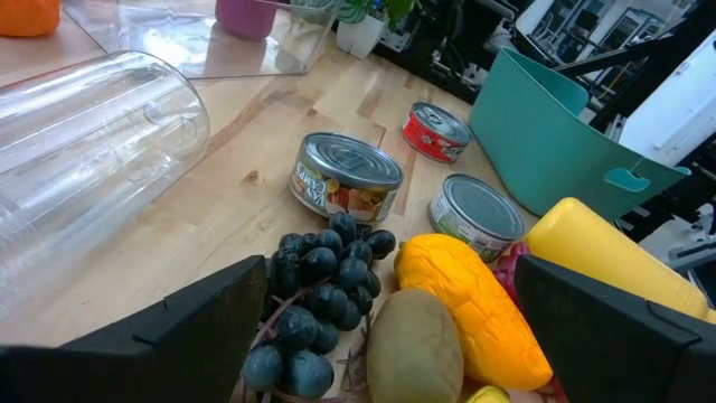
- fingertips short of the mango at (476, 308) after moving the gripper 4 cm forward? Format: JSON
- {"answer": true}
- Can you say whether moving the gripper left would take it away from the kiwi at (414, 347)? Format: JSON
- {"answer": true}
- Is the gripper horizontally offset to the right of the mango at (476, 308)? Format: JSON
- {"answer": false}
- which way vertically in the image should the gripper go to move toward the kiwi at (414, 347), down or up? Format: JSON
- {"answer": "down"}
